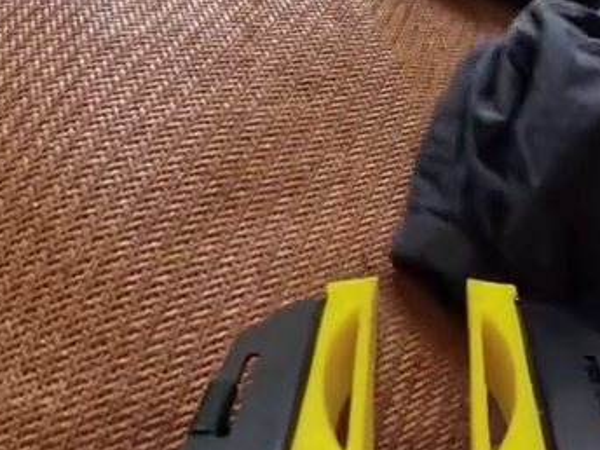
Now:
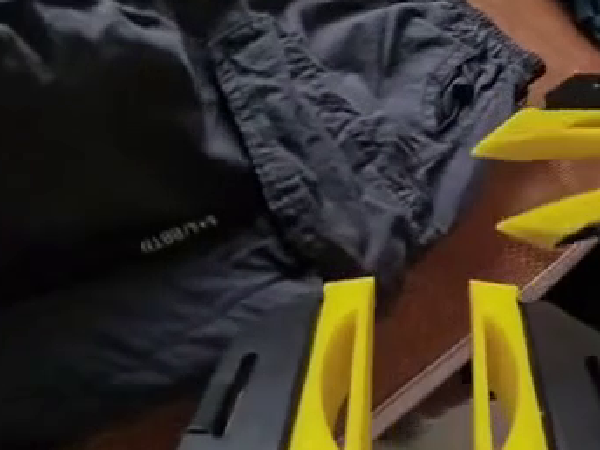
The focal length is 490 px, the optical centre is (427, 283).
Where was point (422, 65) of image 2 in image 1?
out of view
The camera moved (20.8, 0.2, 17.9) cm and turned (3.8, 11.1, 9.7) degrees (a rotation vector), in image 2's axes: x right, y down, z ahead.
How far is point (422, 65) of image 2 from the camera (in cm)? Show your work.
Match in image 1: out of view, so can't triangulate
Depth ≈ 34.8 cm
